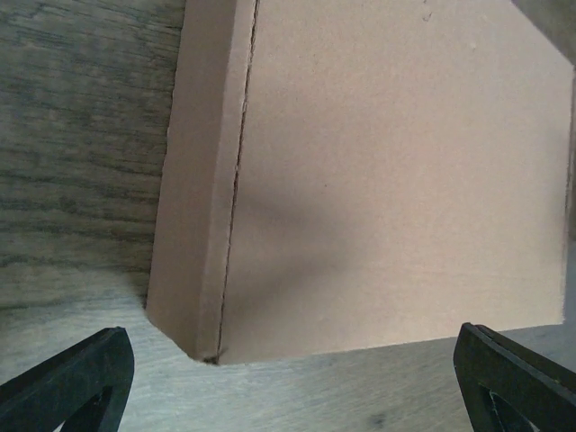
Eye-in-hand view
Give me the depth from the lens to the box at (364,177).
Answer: 128 millimeters
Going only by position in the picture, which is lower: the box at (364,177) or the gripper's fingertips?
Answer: the gripper's fingertips
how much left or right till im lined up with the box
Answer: 26 millimeters to the right
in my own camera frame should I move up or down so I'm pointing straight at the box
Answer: up
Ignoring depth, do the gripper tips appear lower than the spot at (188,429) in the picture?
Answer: no
